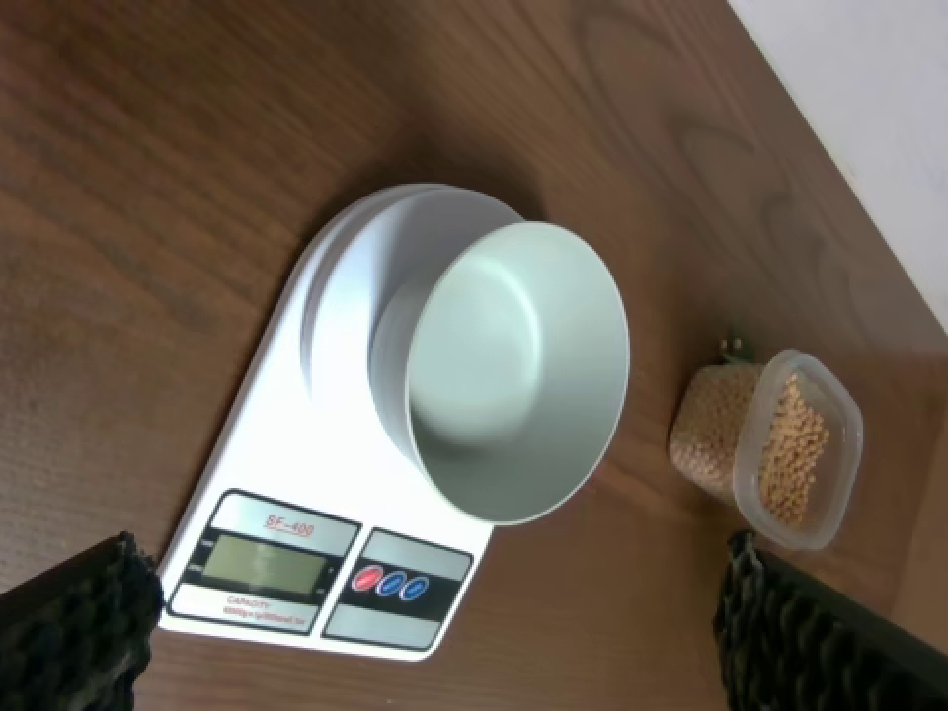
With the picture turned half a revolution, where would the display lie relative to the gripper, left or right?
=> right
Suppose a half-photo thumbnail must exclude the display. Which half, left or right, should it show?
=> right
Does dragging the white scale seen at x=326, y=552 leftward take it away from the middle of the image?
=> yes
